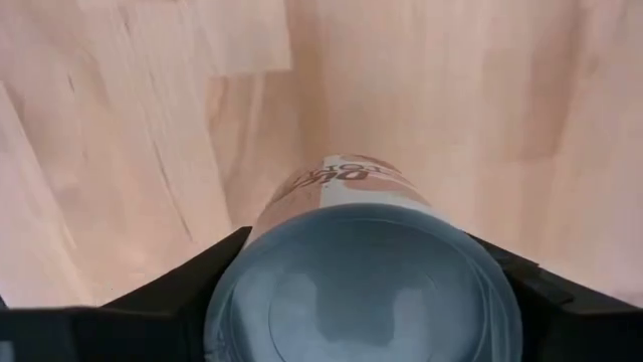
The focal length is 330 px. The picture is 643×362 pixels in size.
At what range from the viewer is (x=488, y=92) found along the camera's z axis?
0.537ft

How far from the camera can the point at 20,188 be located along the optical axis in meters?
0.172

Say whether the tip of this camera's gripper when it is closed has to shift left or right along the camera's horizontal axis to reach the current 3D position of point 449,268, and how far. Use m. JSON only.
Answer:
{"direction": "right", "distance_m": 0.016}

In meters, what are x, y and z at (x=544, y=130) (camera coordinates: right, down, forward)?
(0.119, -0.029, 0.172)

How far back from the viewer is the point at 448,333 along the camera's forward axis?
0.071m

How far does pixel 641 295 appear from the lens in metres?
0.216

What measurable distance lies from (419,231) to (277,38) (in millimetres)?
123

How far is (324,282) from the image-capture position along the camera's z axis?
2.59 inches

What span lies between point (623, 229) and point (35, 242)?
34.8cm

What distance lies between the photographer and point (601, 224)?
0.195m

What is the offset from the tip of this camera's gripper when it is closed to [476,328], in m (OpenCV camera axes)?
(0.025, 0.014, -0.035)

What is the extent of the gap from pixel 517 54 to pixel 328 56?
9.3cm

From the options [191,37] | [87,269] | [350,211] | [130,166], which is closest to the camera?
[350,211]

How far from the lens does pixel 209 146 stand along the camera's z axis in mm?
168

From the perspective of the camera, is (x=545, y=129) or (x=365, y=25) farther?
(x=545, y=129)

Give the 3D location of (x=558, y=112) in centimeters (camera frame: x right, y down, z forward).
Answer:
(12.5, -3.8, 16.9)

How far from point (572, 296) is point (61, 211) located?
0.733 ft

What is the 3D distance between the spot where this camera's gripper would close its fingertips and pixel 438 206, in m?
0.096

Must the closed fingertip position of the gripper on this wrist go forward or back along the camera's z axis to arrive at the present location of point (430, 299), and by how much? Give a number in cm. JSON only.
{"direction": "back", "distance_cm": 4.1}

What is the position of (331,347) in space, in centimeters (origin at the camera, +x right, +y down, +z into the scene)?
(0.2, 3.6, 7.2)

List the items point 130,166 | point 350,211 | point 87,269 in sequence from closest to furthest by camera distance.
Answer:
point 350,211 < point 130,166 < point 87,269

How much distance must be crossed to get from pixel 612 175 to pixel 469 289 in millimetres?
178

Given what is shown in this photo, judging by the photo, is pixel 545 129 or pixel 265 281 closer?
pixel 265 281

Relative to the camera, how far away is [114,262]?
190 mm

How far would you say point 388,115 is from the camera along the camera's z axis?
0.166m

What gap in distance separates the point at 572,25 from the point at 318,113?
12.8cm
